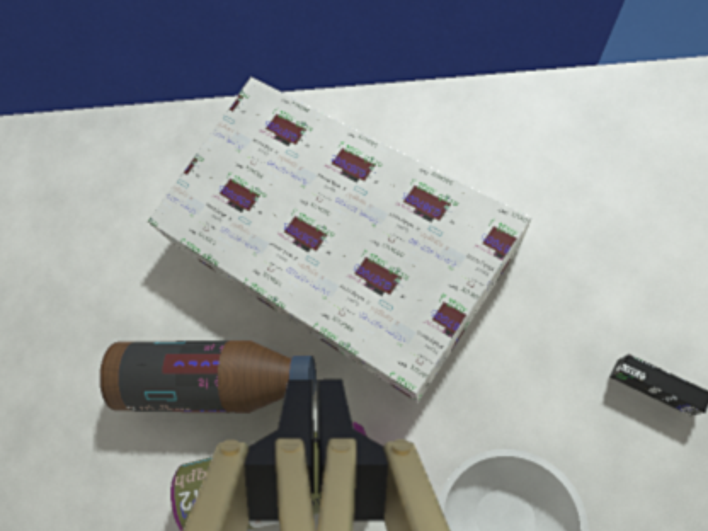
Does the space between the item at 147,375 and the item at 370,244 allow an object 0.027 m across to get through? No
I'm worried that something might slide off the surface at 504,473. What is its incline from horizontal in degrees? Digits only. 35
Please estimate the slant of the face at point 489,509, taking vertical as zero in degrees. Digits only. 90
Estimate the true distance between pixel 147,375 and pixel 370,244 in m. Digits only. 0.180
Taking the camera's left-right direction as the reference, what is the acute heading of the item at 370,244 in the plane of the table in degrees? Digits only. 34
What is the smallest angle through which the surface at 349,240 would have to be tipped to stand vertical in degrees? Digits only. 90
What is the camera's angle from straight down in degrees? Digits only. 21
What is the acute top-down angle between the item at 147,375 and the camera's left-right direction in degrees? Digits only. 1
